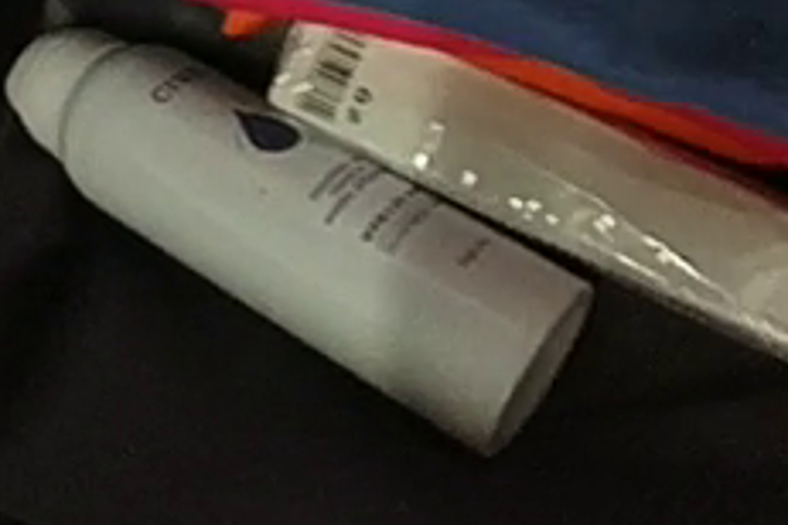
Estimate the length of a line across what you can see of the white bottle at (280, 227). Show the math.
True size ~ 4.0 cm
Edge pixels: (238, 299), (331, 144)
Size in pixels = sqrt((331 - 238)**2 + (299 - 144)**2) = 181 px
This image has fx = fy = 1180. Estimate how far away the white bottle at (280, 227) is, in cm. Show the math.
Depth = focal length * true size / size in pixels = 1180 * 4.0 / 181 = 26.1 cm
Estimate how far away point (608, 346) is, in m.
0.265
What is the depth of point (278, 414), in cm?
24.7
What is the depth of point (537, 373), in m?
0.243
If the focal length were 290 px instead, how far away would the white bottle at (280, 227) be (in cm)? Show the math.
Depth = focal length * true size / size in pixels = 290 * 4.0 / 181 = 6.4 cm
